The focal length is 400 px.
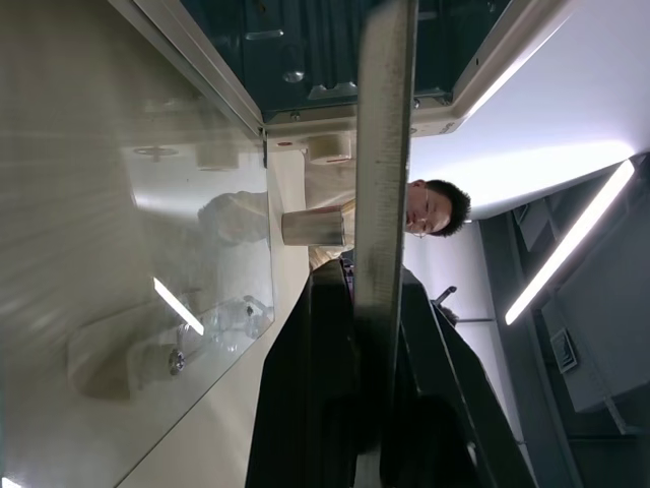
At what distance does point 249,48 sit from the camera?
276 mm

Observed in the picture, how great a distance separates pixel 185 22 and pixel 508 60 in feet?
0.571

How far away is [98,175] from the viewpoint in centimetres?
16.4

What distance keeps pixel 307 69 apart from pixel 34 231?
0.749 feet

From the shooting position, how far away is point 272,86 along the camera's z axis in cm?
31.1

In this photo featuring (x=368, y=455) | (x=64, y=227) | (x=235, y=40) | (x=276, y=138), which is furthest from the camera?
(x=276, y=138)

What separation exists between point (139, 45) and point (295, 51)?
0.131 metres

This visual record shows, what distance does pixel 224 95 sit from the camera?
28.4cm

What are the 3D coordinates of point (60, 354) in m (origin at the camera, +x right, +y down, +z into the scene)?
(-0.094, 0.039, 0.143)

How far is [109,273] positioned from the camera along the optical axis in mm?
168

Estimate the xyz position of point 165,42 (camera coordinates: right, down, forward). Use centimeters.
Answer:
(-7.9, -10.2, 20.0)

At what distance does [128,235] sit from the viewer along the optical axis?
0.181m

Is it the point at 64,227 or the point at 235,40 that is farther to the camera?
the point at 235,40

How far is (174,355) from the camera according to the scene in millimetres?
208

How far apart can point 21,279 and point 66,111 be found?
0.065 m

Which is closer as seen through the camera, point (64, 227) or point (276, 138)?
point (64, 227)

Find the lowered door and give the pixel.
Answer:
(192, 254)

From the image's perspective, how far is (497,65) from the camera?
0.792ft
